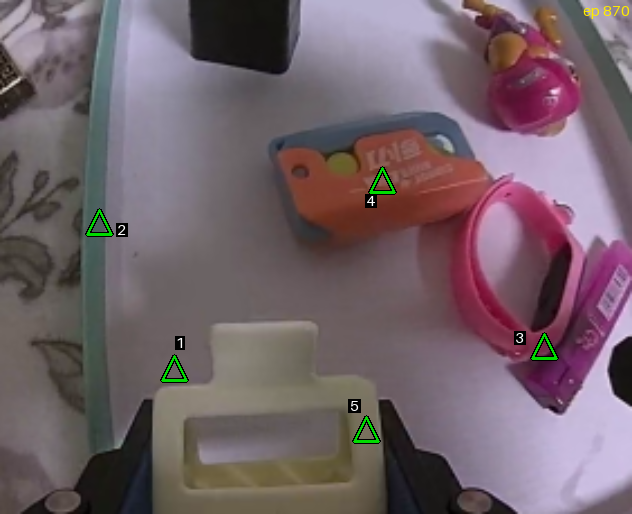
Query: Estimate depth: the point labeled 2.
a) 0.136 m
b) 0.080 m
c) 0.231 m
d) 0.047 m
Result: a) 0.136 m
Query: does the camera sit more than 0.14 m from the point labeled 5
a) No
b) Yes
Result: a) No
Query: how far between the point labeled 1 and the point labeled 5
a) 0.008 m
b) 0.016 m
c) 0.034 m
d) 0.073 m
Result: d) 0.073 m
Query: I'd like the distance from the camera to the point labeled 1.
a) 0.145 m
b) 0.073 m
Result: a) 0.145 m
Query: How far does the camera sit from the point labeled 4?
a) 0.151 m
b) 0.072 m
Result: a) 0.151 m
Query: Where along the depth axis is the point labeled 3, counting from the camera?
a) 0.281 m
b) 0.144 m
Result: b) 0.144 m
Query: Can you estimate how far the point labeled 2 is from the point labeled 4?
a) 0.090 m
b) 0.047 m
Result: a) 0.090 m
